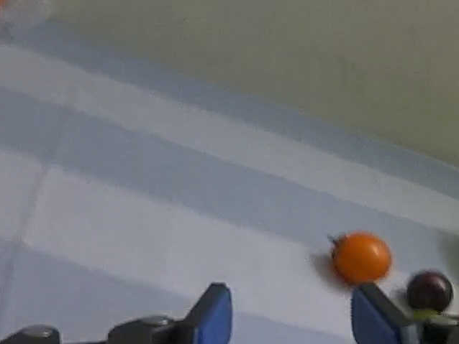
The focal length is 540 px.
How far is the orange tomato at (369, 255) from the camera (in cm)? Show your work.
Real size ≈ 3.0 cm
Edge pixels: (333, 263), (389, 251)
Size in pixels = √((389 − 333)² + (263 − 251)²) = 57 px
Depth = focal length × real size ÷ size in pixels = 540 × 3.0 ÷ 57 = 28.4 cm
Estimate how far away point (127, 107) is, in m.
0.335
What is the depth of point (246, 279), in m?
0.254
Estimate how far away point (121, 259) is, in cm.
23.0
